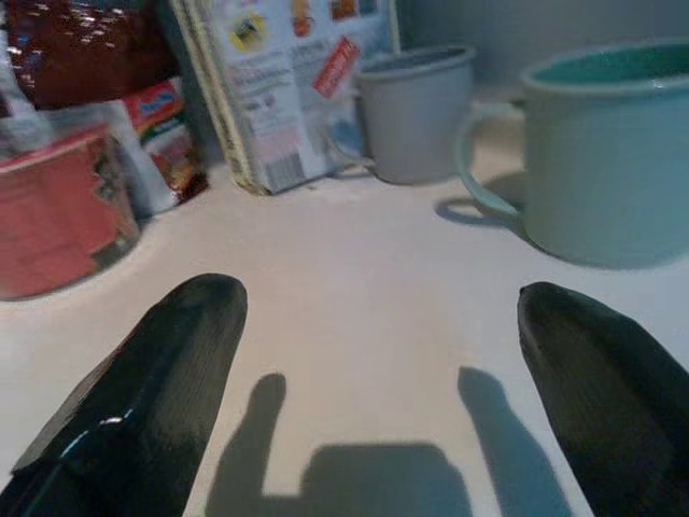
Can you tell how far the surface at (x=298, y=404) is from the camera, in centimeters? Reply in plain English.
The depth is 16.7 cm.

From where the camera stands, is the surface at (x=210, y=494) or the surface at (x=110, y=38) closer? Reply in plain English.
Should be the surface at (x=210, y=494).

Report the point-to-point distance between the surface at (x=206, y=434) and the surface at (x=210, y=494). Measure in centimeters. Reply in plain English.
Roughly 7.5 cm.

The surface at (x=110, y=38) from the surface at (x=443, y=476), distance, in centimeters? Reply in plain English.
My estimate is 37.0 cm.

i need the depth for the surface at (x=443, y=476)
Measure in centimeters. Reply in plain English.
13.3 cm.

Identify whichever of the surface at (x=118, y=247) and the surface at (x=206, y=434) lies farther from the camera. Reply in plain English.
The surface at (x=118, y=247) is farther.

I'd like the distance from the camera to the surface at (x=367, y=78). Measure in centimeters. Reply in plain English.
Around 29.9 cm.

